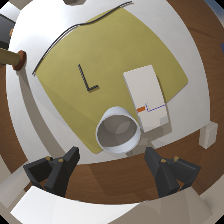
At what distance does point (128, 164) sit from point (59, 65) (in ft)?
4.285

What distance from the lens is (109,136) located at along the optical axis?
22.3 centimetres

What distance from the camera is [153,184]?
1.224m

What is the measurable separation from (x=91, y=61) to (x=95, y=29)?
0.117 m

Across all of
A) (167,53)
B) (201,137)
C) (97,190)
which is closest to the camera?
(167,53)

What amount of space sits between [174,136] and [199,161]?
202.8 cm

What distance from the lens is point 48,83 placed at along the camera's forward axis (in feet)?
0.779

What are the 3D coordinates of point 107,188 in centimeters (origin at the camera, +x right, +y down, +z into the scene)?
(-7.3, 133.0, 125.3)

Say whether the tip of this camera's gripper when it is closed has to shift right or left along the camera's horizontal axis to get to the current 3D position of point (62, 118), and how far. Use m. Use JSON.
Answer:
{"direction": "left", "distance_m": 0.147}

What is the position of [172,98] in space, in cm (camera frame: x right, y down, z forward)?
(17.9, -4.1, 23.6)

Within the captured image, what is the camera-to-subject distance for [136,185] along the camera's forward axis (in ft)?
4.016

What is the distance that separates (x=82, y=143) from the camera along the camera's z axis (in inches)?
10.50

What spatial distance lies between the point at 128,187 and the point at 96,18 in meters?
1.931

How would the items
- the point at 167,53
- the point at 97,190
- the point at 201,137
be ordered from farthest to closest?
1. the point at 97,190
2. the point at 201,137
3. the point at 167,53

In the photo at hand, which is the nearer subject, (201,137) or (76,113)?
(76,113)

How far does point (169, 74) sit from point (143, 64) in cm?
8.4

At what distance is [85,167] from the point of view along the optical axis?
1.178m

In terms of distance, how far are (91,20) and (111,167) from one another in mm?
1435

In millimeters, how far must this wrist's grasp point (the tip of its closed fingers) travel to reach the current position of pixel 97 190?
1827

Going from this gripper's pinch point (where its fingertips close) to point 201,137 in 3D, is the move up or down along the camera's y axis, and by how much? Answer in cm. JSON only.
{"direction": "down", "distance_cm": 36.6}

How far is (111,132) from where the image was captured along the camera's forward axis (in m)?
0.251

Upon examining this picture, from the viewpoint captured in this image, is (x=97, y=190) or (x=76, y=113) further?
(x=97, y=190)

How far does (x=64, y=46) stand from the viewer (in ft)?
0.713

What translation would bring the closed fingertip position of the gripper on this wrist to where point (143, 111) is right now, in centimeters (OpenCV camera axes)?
(7.5, -5.0, 11.9)

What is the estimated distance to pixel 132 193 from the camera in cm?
127.2

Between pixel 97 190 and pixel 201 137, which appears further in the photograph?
pixel 97 190

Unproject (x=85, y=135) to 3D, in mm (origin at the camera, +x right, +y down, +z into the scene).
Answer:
(-77, 67, 259)
